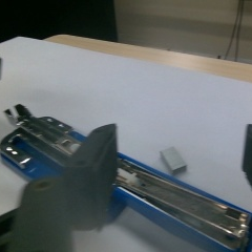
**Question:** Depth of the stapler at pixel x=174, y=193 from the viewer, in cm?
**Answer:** 12.6cm.

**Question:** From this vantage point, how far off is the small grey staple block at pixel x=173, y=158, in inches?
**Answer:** 7.3in.

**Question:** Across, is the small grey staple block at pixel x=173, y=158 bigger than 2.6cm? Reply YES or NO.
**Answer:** NO.

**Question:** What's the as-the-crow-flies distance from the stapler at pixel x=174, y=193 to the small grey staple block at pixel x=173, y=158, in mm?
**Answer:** 60mm.

